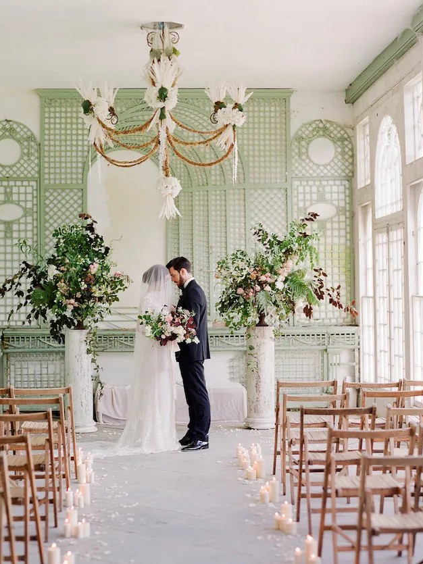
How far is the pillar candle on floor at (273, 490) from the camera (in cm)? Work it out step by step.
Endpoints: (273, 478), (274, 502)
Actual size ≈ 18.2 cm
Size in the image = √((274 − 273)² + (502 − 478)²) = 24 px
Focal length ≈ 760 px
Distance = focal length × actual size / size in the image = 760 × 18.2 / 24 = 576.3 cm
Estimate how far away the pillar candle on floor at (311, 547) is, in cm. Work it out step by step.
Endpoints: (307, 535), (309, 563)
Actual size ≈ 15.1 cm
Size in the image = √((309 − 307)² + (563 − 535)²) = 28 px
Distance = focal length × actual size / size in the image = 760 × 15.1 / 28 = 409.9 cm
